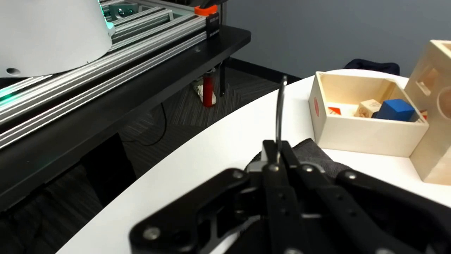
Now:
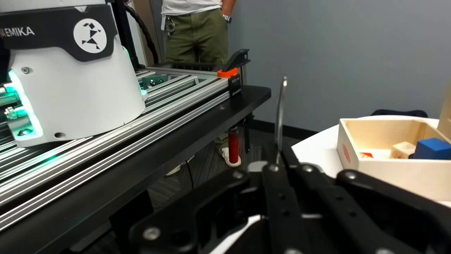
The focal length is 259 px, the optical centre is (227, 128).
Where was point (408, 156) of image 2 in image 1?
[372, 114]
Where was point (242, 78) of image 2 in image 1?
[222, 17]
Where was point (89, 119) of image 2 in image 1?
[46, 55]
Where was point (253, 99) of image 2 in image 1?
[232, 43]
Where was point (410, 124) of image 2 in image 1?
[380, 83]
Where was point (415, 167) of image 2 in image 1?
[376, 126]
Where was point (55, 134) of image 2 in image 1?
[7, 70]
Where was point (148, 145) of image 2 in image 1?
[115, 88]
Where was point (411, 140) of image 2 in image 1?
[378, 98]
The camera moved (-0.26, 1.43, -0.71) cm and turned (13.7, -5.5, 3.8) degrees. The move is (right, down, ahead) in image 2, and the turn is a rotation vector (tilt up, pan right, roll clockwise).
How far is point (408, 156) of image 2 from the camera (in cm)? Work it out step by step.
In image 1: (372, 114)
Lens distortion: small
Without the rotation = (372, 114) rotated by (-13.7, 5.5, -3.8) degrees = (409, 166)
Parallax in y = 166 − 156 = 10 px
Pixels from centre = 166 − 128 = 38 px
Depth = (focal length × move down − pixels from centre × move ahead) / parallax = (259 × 1.43 − 38 × (-0.71)) / 10 = (370.37 − (-26.98)) / 10 = 397.35 / 10 = 39.7 cm
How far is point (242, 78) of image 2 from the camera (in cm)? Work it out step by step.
In image 1: (222, 17)
Lens distortion: small
Without the rotation = (222, 17) rotated by (-13.7, 5.5, -3.8) degrees = (242, 84)
Parallax in y = 84 − 78 = 6 px, too small to triangulate
Depth by eye ≈ 54.8 cm
